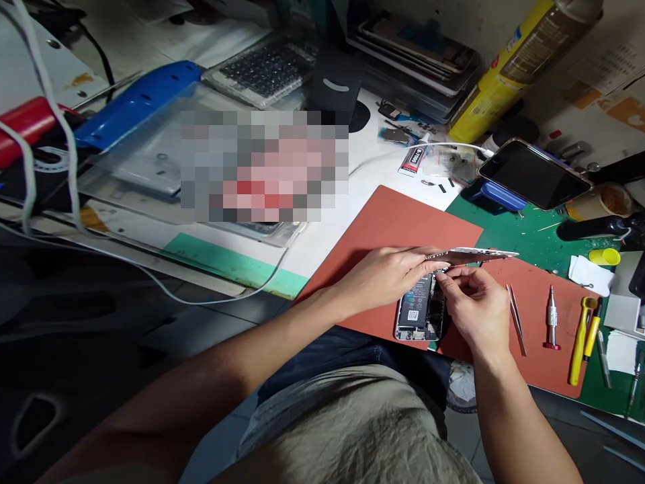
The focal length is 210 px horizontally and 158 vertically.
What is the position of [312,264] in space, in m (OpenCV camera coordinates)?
(-0.010, 0.040, 0.302)

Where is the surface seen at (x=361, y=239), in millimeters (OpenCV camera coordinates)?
(54, -4, 298)

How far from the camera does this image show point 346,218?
306 millimetres

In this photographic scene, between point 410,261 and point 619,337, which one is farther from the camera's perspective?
point 619,337

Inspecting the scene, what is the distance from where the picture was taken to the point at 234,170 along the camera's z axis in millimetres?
293

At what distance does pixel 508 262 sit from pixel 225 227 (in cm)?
40.1

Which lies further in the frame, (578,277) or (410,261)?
(578,277)

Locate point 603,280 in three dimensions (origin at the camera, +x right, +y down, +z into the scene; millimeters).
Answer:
(490, 94, 243)

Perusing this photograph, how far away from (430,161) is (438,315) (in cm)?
31.7

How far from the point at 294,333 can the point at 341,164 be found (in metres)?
0.260

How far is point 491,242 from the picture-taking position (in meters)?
0.281

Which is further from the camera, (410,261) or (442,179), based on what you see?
(442,179)

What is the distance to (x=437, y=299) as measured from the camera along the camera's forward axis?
26.5 centimetres

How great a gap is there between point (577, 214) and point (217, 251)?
1.897 ft

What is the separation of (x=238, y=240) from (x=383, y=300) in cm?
20.7

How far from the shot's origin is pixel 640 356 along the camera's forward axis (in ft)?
0.716

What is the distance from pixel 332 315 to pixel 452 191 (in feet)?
0.979

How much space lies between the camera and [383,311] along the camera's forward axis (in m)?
0.278

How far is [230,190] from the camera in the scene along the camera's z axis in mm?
295

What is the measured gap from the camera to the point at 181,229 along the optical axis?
1.064ft

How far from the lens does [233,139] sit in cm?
29.3
